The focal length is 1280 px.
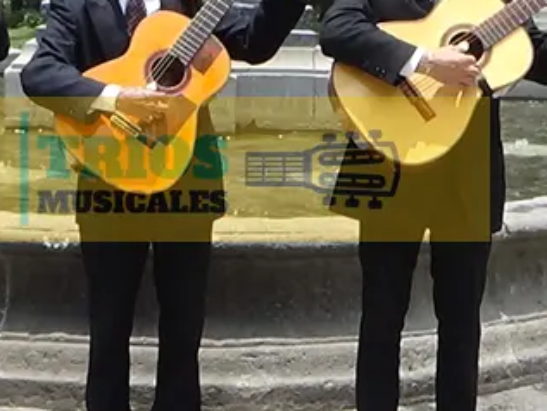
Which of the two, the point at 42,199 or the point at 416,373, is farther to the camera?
the point at 42,199

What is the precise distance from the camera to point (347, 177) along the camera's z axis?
4.40 m

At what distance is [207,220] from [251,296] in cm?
98

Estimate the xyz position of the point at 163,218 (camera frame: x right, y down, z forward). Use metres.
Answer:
(-0.38, 0.04, 4.33)

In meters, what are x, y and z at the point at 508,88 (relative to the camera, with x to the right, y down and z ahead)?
(0.76, -0.38, 4.16)

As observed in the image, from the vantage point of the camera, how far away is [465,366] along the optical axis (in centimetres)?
449

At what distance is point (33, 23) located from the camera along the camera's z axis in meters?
31.0

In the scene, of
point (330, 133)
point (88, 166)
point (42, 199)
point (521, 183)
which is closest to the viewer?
point (88, 166)

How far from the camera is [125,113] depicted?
157 inches

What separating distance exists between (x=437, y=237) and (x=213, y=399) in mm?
1298

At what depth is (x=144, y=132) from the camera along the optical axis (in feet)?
13.2

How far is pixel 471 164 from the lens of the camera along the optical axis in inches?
171

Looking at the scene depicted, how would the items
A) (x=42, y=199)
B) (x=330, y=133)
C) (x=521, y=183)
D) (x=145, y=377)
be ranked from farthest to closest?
(x=330, y=133), (x=521, y=183), (x=42, y=199), (x=145, y=377)

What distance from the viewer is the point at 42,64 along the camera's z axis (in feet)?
13.5

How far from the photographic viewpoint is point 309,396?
17.2 ft

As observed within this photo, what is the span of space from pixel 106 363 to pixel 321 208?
2852 millimetres

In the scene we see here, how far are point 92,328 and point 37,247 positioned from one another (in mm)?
833

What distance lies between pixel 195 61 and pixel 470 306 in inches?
50.5

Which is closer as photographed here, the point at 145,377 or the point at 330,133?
the point at 145,377

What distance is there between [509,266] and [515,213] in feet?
0.80

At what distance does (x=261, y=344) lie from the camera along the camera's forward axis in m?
5.27

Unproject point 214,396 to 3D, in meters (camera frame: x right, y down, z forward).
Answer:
(-0.24, 0.77, 5.16)
